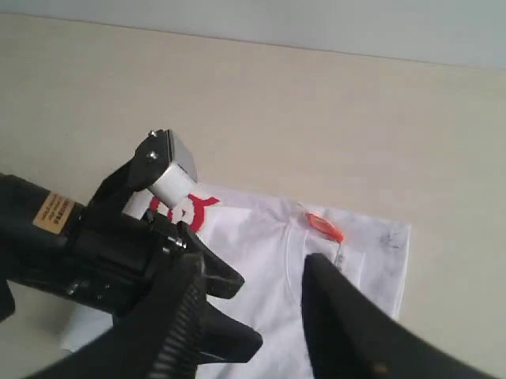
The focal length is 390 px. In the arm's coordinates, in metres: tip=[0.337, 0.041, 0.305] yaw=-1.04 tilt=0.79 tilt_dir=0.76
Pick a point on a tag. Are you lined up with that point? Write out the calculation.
Tag: at (323, 226)
Where the gripper would land if it went straight down: (315, 329)
Error right in the picture: about 0.016 m
Error up in the picture: about 0.115 m
Picture right, in the arm's axes = (cos(yaw), sin(yaw)) = (cos(-1.04), sin(-1.04)) = (0.506, -0.862)
Picture up, in the arm's axes = (-sin(yaw), cos(yaw)) = (0.862, 0.506)
Move = error right * picture right + error up * picture up = 0.016 * (0.506, -0.862) + 0.115 * (0.862, 0.506) = (0.107, 0.044) m
Goal = tip + move = (0.337, 0.041) + (0.107, 0.044) = (0.444, 0.085) m
Length of the move = sqrt(0.107^2 + 0.044^2) = 0.116 m
Lined up (within 0.02 m)? 0.116 >= 0.02, so no
